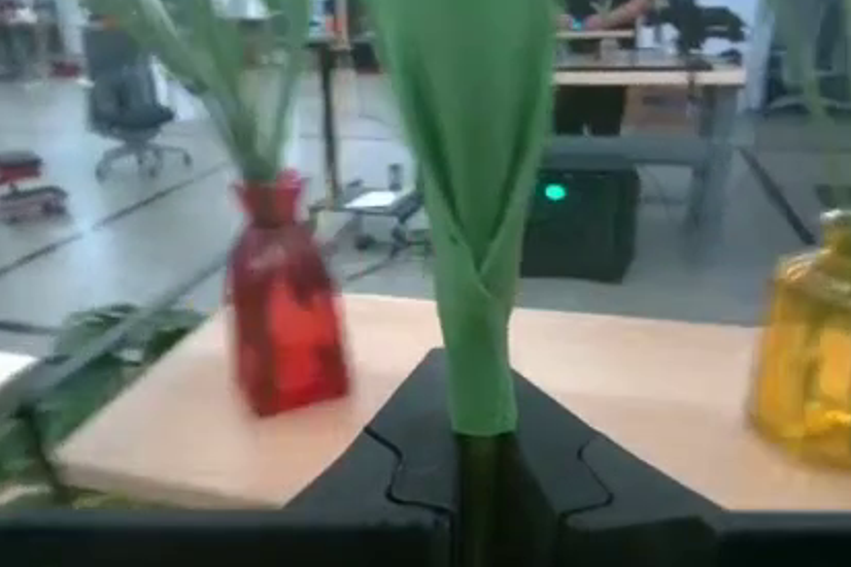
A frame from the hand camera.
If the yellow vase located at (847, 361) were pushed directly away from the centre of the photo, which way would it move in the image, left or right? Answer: right
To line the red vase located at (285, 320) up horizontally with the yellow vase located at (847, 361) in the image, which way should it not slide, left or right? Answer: left
